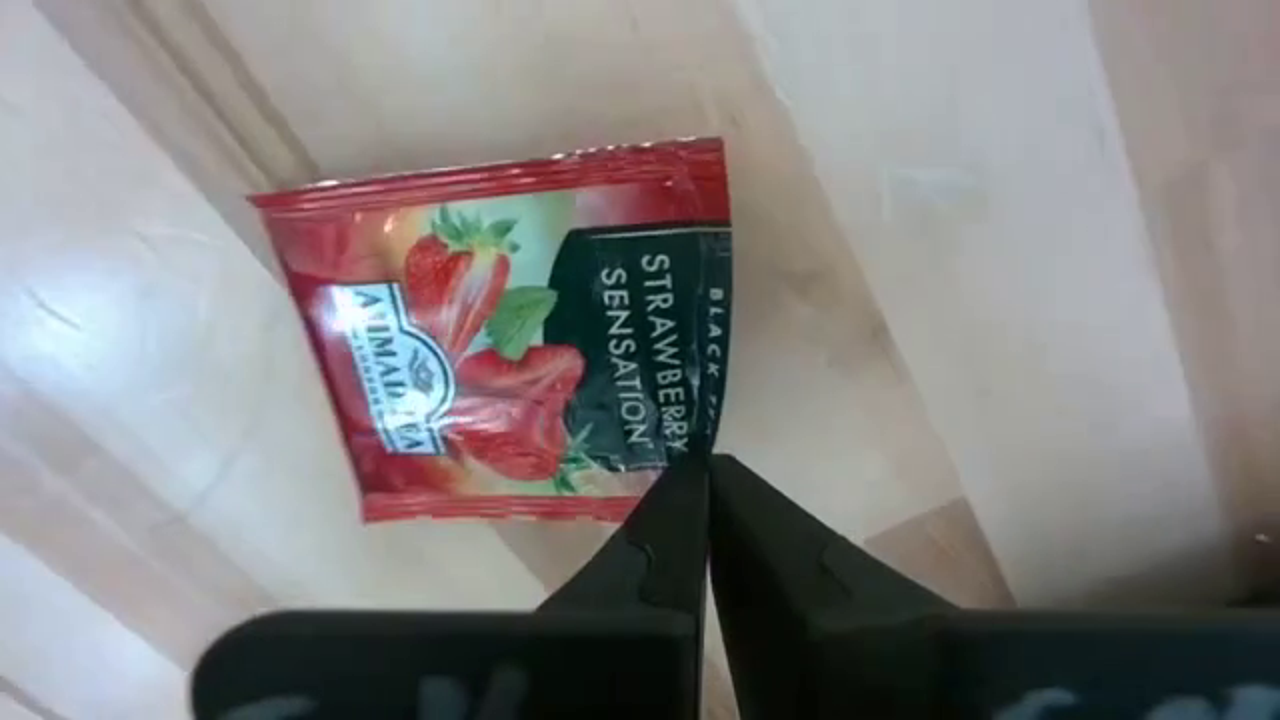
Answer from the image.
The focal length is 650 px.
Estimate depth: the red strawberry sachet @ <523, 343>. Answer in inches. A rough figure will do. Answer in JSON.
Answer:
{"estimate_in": 4}
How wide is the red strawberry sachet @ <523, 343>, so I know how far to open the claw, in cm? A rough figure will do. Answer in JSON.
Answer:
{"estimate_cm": 7}
